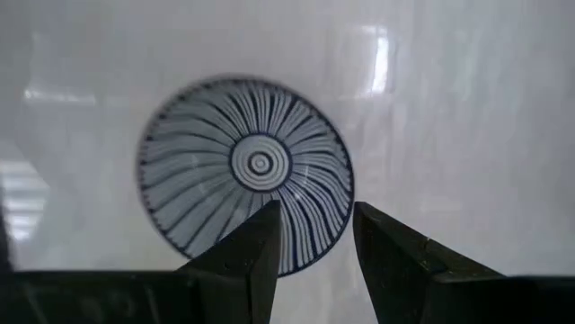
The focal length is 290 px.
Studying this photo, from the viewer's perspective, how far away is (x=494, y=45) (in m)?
0.223

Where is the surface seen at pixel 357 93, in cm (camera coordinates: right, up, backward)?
(5.3, 5.6, -23.0)

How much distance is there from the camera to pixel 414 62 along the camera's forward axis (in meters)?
0.226

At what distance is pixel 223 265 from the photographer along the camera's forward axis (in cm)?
6.1

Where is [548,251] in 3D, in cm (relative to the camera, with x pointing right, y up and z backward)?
(22.8, -7.7, -25.4)

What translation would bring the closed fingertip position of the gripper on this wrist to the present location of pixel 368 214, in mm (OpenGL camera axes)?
(13, 3, 20)

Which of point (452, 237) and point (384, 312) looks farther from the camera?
point (452, 237)

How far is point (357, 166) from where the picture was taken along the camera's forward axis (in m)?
0.240

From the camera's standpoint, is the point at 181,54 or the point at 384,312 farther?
the point at 181,54

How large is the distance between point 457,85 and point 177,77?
0.222 m

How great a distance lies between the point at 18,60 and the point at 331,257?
0.295 metres

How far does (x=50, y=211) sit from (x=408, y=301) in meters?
0.291

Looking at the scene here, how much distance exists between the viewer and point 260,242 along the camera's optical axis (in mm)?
72

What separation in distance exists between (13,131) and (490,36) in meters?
0.383

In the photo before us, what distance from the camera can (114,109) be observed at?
0.229 m

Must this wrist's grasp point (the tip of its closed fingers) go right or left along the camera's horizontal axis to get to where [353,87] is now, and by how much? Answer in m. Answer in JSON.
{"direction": "right", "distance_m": 0.039}

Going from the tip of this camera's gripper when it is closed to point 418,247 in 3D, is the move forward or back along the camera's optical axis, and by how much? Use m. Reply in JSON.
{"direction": "back", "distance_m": 0.041}

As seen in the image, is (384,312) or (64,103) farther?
(64,103)

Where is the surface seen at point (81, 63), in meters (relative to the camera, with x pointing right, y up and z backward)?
(-0.162, 0.078, -0.222)

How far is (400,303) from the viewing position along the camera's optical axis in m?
0.068

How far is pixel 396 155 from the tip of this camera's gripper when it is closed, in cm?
15.3

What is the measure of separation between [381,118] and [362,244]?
16.2cm

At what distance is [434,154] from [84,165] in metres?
0.289

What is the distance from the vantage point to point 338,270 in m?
0.255

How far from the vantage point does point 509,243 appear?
9.95 inches
